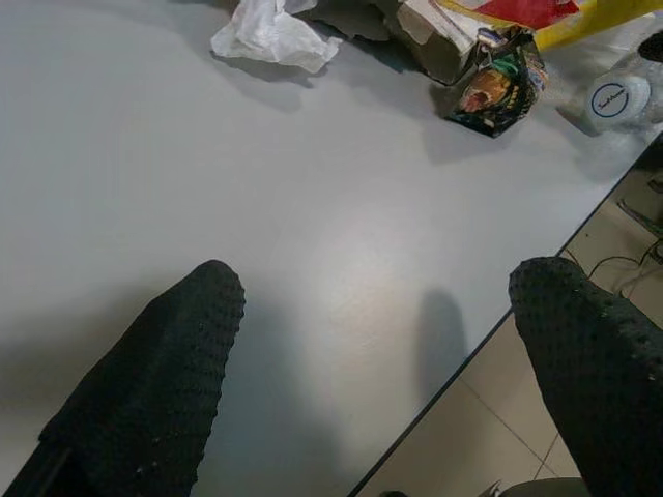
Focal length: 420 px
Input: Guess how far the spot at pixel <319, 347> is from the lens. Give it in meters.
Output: Around 0.117 meters.
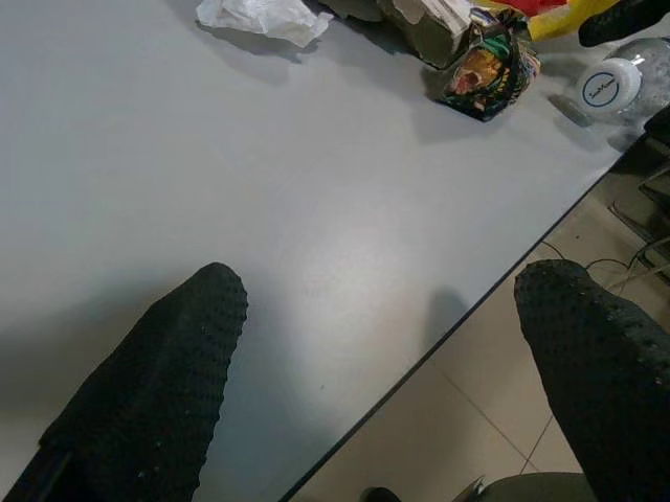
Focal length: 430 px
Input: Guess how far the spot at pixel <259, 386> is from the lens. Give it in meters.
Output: Around 0.099 meters.
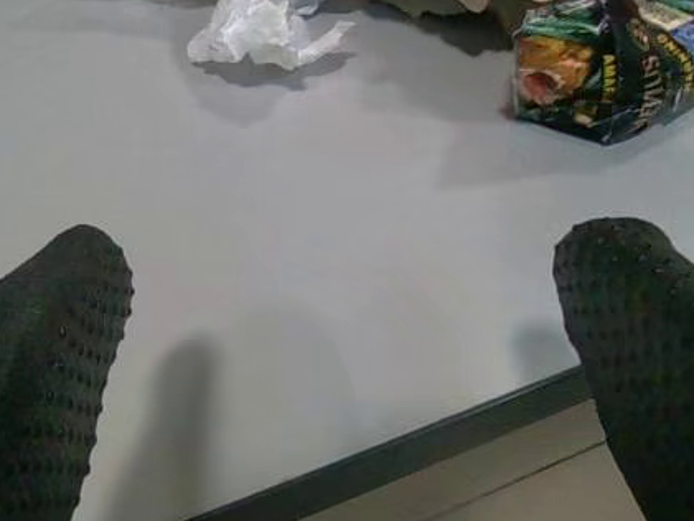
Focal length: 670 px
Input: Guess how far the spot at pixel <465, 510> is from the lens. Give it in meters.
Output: Around 0.849 meters.
